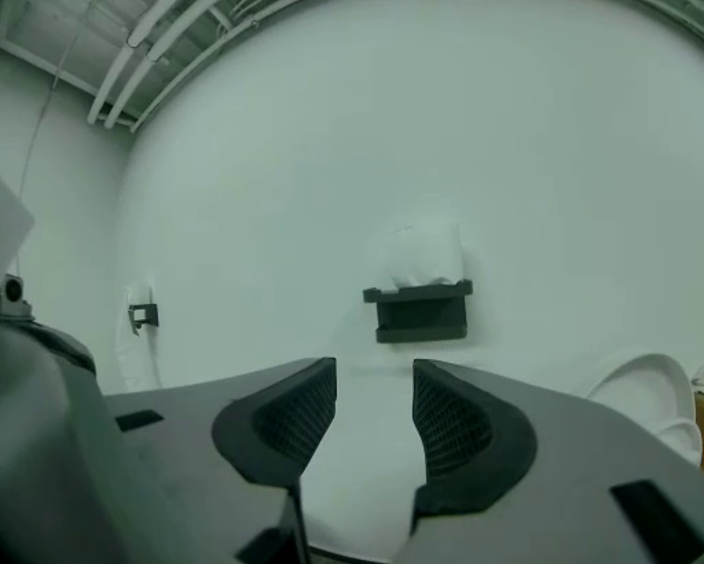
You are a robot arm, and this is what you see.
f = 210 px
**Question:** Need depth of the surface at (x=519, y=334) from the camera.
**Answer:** around 12.9 inches

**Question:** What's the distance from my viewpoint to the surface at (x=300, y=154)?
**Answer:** around 19.0 inches

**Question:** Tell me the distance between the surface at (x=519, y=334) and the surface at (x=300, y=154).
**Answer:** around 25.8 inches

